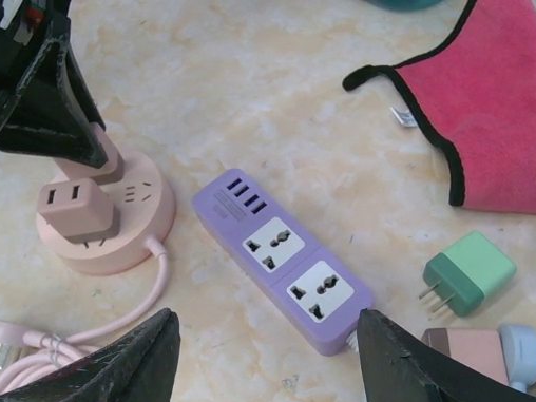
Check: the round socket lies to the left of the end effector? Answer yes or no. Yes.
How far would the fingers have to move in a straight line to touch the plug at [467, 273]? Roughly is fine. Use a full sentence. The plug at [467, 273] lies roughly 20 cm from the fingertips.
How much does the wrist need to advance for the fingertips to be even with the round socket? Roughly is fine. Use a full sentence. Measured along the approach axis, the fingertips are short of the round socket by 19 cm.
